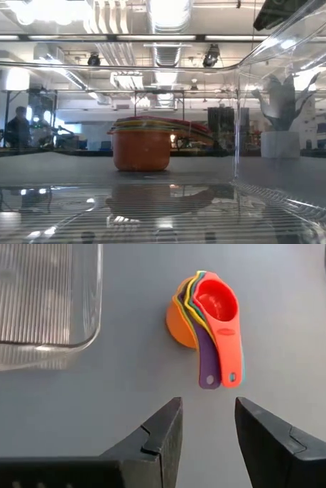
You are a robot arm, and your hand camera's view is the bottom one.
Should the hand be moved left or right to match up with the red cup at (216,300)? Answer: right
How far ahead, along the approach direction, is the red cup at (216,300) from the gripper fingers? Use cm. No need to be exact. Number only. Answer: 21
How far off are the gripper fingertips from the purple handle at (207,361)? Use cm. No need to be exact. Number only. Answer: 15
